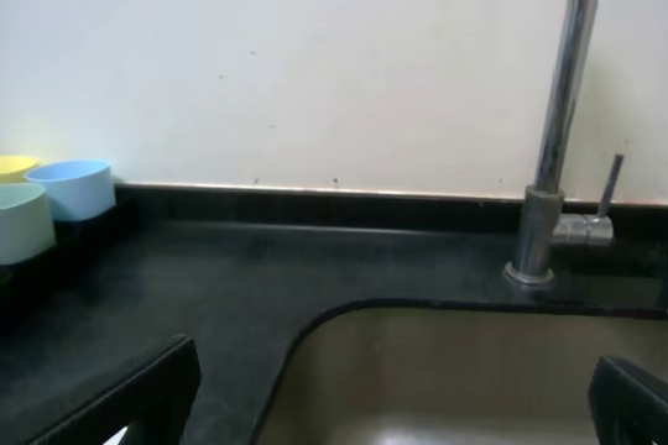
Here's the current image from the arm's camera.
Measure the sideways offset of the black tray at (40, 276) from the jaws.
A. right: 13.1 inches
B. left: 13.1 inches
B

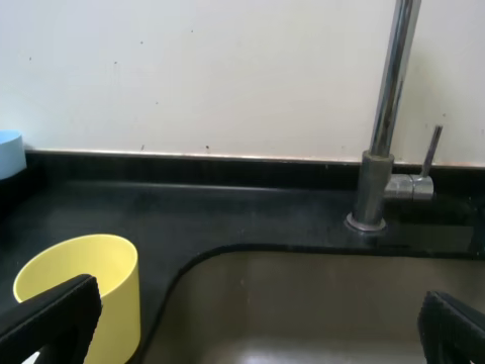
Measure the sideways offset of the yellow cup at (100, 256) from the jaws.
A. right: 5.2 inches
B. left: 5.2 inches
B

